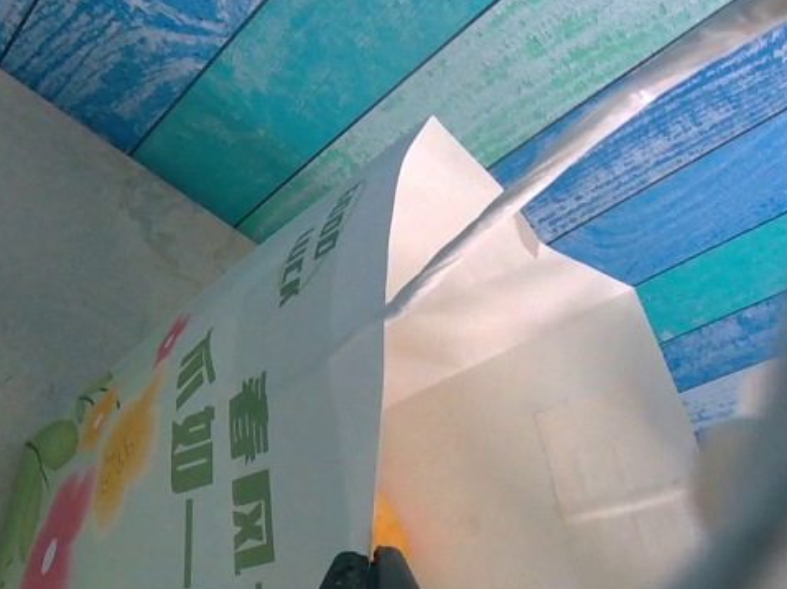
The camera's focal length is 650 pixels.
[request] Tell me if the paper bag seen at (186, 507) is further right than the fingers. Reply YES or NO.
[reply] NO
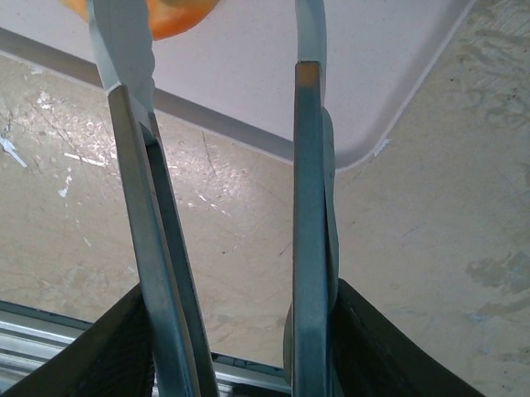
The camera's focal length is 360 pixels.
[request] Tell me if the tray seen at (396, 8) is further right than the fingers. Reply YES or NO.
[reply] YES
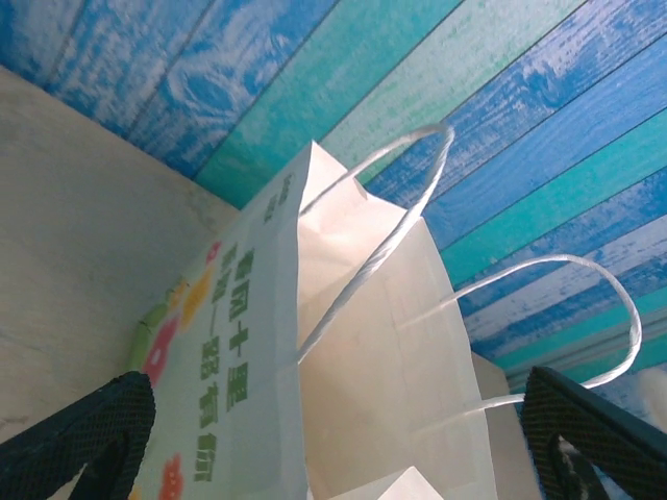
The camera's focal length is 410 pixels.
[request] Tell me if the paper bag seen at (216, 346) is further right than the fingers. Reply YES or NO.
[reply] NO
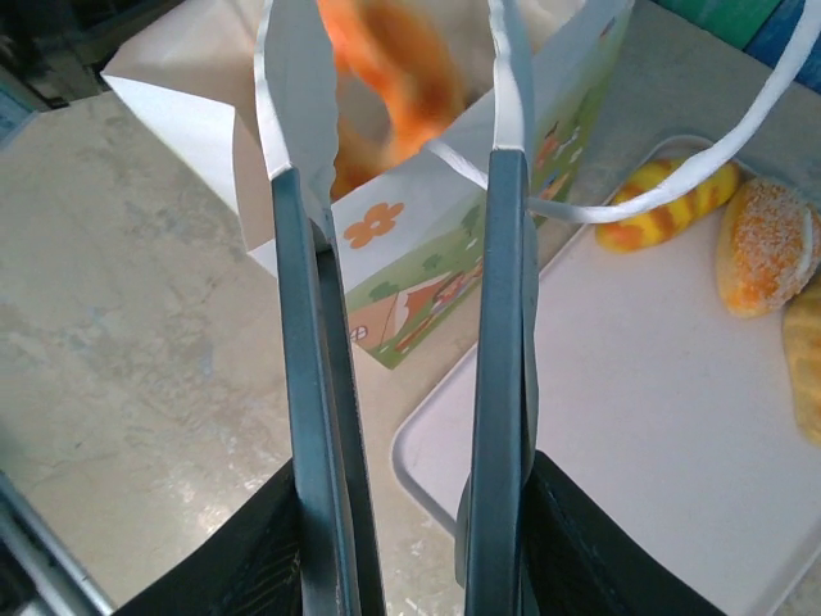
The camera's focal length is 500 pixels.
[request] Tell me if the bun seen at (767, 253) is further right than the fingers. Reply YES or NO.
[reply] YES
